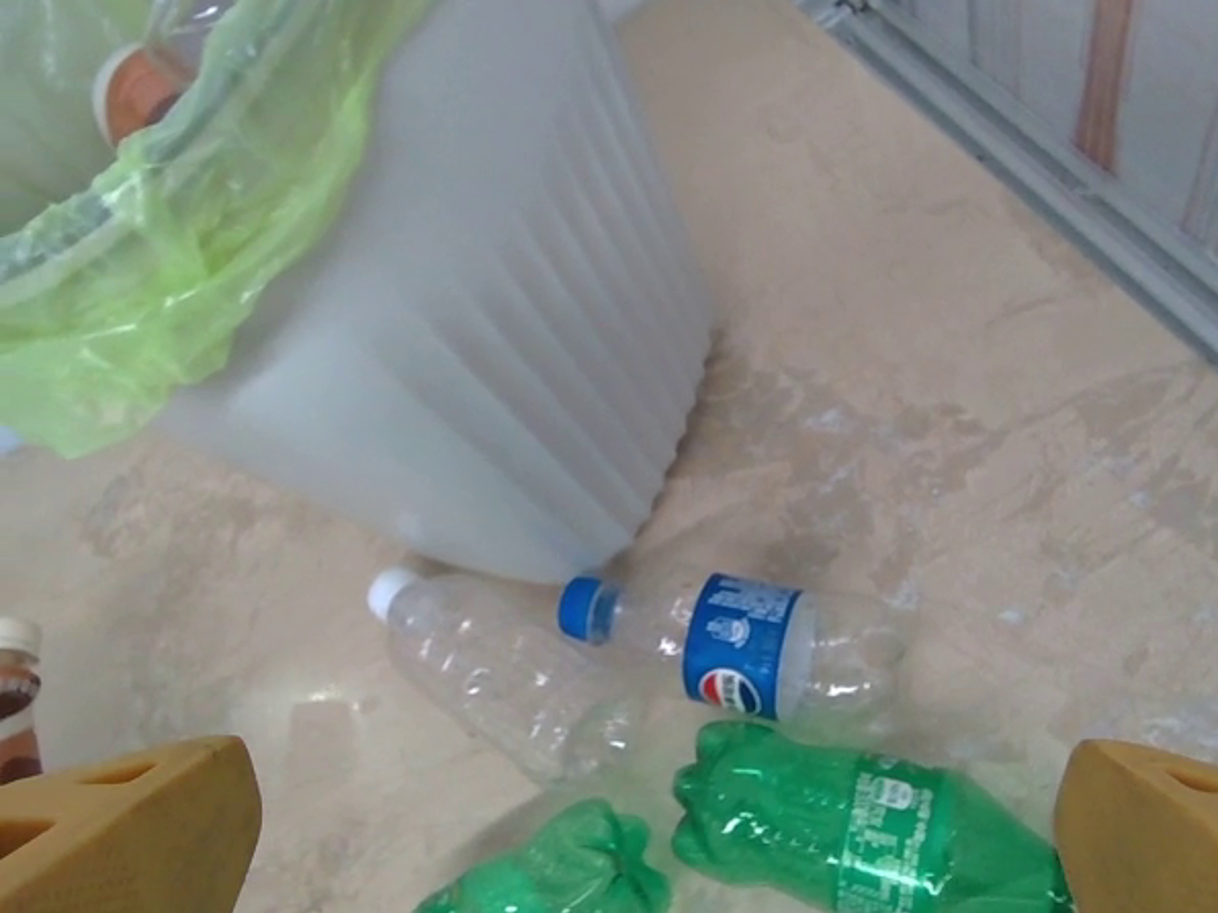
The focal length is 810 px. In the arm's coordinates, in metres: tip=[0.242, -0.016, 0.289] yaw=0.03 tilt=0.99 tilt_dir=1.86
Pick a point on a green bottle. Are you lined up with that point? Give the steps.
Green bottle: pixel (893, 844)
Where the gripper would land if lowered vertically: (887, 856)
Gap right in the image ~ 0.003 m
Gap up in the image ~ 0.004 m
Image right, in the arm's axes = (cos(yaw), sin(yaw)) = (cos(0.03), sin(0.03)) = (1.000, 0.030)
Image up, in the arm's axes = (-sin(yaw), cos(yaw)) = (-0.030, 1.000)
Move = gap right * image right + gap up * image up = 0.003 * (1.000, 0.030) + 0.004 * (-0.030, 1.000) = (0.003, 0.004) m
New position = tip + move = (0.242, -0.016) + (0.003, 0.004) = (0.245, -0.012) m
Distance to move = sqrt(0.003**2 + 0.004**2) = 0.005 m
Lined up (within 0.02 m)? 0.005 < 0.02, so yes
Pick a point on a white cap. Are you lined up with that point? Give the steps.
White cap: pixel (398, 578)
Where the gripper would land if lowered vertically: (887, 856)
Gap right in the image ~ -0.239 m
Gap up in the image ~ 0.138 m
Image right, in the arm's axes = (cos(yaw), sin(yaw)) = (cos(0.03), sin(0.03)) = (1.000, 0.030)
Image up, in the arm's axes = (-sin(yaw), cos(yaw)) = (-0.030, 1.000)
Move = gap right * image right + gap up * image up = -0.239 * (1.000, 0.030) + 0.138 * (-0.030, 1.000) = (-0.243, 0.131) m
New position = tip + move = (0.242, -0.016) + (-0.243, 0.131) = (-0.001, 0.115) m
Distance to move = sqrt((-0.243)**2 + 0.131**2) = 0.276 m
Lined up (within 0.02 m)? 0.276 >= 0.02, so no
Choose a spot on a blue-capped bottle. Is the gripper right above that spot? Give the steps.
Blue-capped bottle: pixel (758, 649)
Where the gripper would land if lowered vertically: (887, 856)
Gap right in the image ~ -0.042 m
Gap up in the image ~ 0.077 m
Image right, in the arm's axes = (cos(yaw), sin(yaw)) = (cos(0.03), sin(0.03)) = (1.000, 0.030)
Image up, in the arm's axes = (-sin(yaw), cos(yaw)) = (-0.030, 1.000)
Move = gap right * image right + gap up * image up = -0.042 * (1.000, 0.030) + 0.077 * (-0.030, 1.000) = (-0.044, 0.076) m
New position = tip + move = (0.242, -0.016) + (-0.044, 0.076) = (0.198, 0.060) m
Distance to move = sqrt((-0.044)**2 + 0.076**2) = 0.088 m
Lined up (within 0.02 m)? 0.088 >= 0.02, so no
